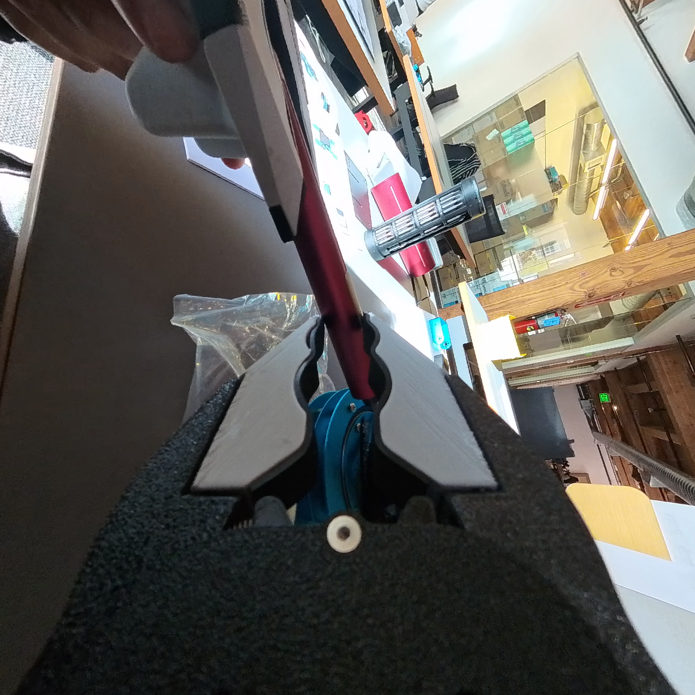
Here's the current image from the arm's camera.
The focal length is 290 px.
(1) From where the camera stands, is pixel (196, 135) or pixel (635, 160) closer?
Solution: pixel (196, 135)
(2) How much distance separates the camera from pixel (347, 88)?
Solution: 40.4 inches
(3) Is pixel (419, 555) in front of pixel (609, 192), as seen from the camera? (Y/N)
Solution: Y
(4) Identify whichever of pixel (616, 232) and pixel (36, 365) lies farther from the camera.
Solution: pixel (616, 232)
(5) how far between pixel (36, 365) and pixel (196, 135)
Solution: 4.9 inches
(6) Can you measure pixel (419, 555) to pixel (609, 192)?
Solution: 208.6 inches
